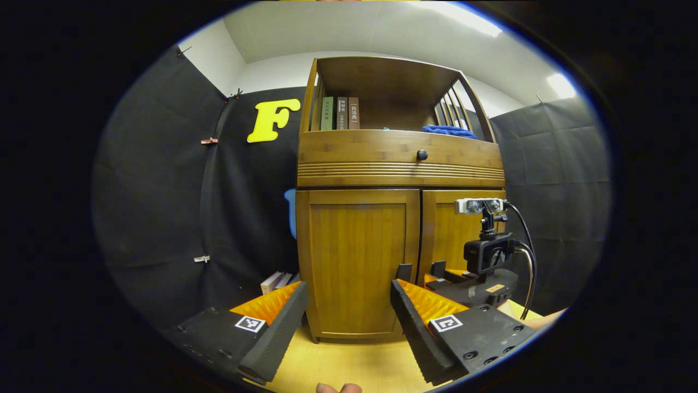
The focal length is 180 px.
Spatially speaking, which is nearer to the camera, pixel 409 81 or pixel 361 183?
pixel 361 183

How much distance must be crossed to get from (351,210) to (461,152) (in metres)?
0.333

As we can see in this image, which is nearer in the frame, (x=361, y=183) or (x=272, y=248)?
(x=361, y=183)

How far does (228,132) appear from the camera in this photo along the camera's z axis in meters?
0.783

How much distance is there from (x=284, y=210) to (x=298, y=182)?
19.33 inches

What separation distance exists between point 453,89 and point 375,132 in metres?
0.537

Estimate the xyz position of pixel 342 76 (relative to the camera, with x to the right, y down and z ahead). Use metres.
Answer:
(-0.023, -0.596, 0.570)

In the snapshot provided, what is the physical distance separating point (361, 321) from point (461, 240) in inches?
14.58

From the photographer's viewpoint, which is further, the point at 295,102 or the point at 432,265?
the point at 295,102

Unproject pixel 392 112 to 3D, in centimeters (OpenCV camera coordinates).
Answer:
(22.8, -50.7, 76.8)

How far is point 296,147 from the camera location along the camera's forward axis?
2.738 ft

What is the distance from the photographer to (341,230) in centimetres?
38.6

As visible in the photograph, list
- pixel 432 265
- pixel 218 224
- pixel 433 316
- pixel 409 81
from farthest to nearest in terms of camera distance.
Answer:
1. pixel 218 224
2. pixel 409 81
3. pixel 432 265
4. pixel 433 316

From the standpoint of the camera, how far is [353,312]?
38.0 cm

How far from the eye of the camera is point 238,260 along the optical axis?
2.570 feet

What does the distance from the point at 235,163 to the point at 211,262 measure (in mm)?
651

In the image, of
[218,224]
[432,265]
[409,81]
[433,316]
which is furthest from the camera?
[218,224]

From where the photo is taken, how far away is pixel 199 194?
2.238ft

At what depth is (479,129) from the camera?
0.879m

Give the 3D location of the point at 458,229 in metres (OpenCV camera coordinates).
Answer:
(0.278, 0.085, 0.367)

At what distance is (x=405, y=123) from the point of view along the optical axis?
0.761 metres

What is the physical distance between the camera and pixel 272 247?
0.815 metres

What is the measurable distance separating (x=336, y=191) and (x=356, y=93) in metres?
0.653
